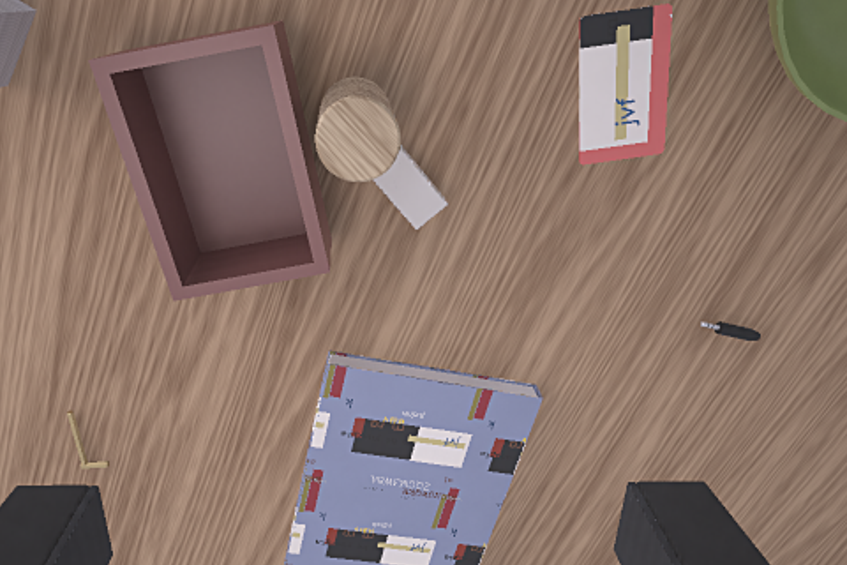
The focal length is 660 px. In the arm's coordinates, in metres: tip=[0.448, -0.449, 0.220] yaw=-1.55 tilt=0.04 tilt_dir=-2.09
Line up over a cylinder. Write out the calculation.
Cylinder: pixel (357, 131)
Spot straight below the gripper: (348, 118)
Gap right in the image ~ 0.004 m
Gap up in the image ~ -0.006 m
Image right, in the arm's axes = (cos(yaw), sin(yaw)) = (cos(-1.55), sin(-1.55)) = (0.021, -1.000)
Image up, in the arm's axes = (-sin(yaw), cos(yaw)) = (1.000, 0.021)
Move = gap right * image right + gap up * image up = 0.004 * (0.021, -1.000) + (-0.006) * (1.000, 0.021) = (-0.006, -0.004) m
Goal = tip + move = (0.448, -0.449) + (-0.006, -0.004) = (0.442, -0.453) m
Length of the move = sqrt((-0.006)**2 + (-0.004)**2) = 0.007 m
Lined up already (within 0.02 m)? 0.007 < 0.02, so yes
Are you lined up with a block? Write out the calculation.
Block: pixel (412, 189)
Spot straight below the gripper: (348, 118)
Gap right in the image ~ 0.037 m
Gap up in the image ~ -0.052 m
Image right, in the arm's axes = (cos(yaw), sin(yaw)) = (cos(-1.55), sin(-1.55)) = (0.021, -1.000)
Image up, in the arm's axes = (-sin(yaw), cos(yaw)) = (1.000, 0.021)
Move = gap right * image right + gap up * image up = 0.037 * (0.021, -1.000) + (-0.052) * (1.000, 0.021) = (-0.051, -0.038) m
Goal = tip + move = (0.448, -0.449) + (-0.051, -0.038) = (0.397, -0.487) m
Length of the move = sqrt((-0.051)**2 + (-0.038)**2) = 0.064 m
Lined up (within 0.02 m)? 0.064 >= 0.02, so no
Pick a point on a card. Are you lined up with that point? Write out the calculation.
Card: pixel (623, 83)
Spot straight below the gripper: (348, 118)
Gap right in the image ~ 0.164 m
Gap up in the image ~ 0.008 m
Image right, in the arm's axes = (cos(yaw), sin(yaw)) = (cos(-1.55), sin(-1.55)) = (0.021, -1.000)
Image up, in the arm's axes = (-sin(yaw), cos(yaw)) = (1.000, 0.021)
Move = gap right * image right + gap up * image up = 0.164 * (0.021, -1.000) + 0.008 * (1.000, 0.021) = (0.011, -0.164) m
Goal = tip + move = (0.448, -0.449) + (0.011, -0.164) = (0.459, -0.613) m
Length of the move = sqrt(0.011**2 + (-0.164)**2) = 0.164 m
Lined up (within 0.02 m)? 0.164 >= 0.02, so no
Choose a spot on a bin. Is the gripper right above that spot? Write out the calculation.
Bin: pixel (219, 158)
Spot straight below the gripper: (348, 118)
Gap right in the image ~ -0.078 m
Gap up in the image ~ -0.035 m
Image right, in the arm's axes = (cos(yaw), sin(yaw)) = (cos(-1.55), sin(-1.55)) = (0.021, -1.000)
Image up, in the arm's axes = (-sin(yaw), cos(yaw)) = (1.000, 0.021)
Move = gap right * image right + gap up * image up = -0.078 * (0.021, -1.000) + (-0.035) * (1.000, 0.021) = (-0.037, 0.077) m
Goal = tip + move = (0.448, -0.449) + (-0.037, 0.077) = (0.411, -0.372) m
Length of the move = sqrt((-0.037)**2 + 0.077**2) = 0.085 m
Lined up (within 0.02 m)? 0.085 >= 0.02, so no
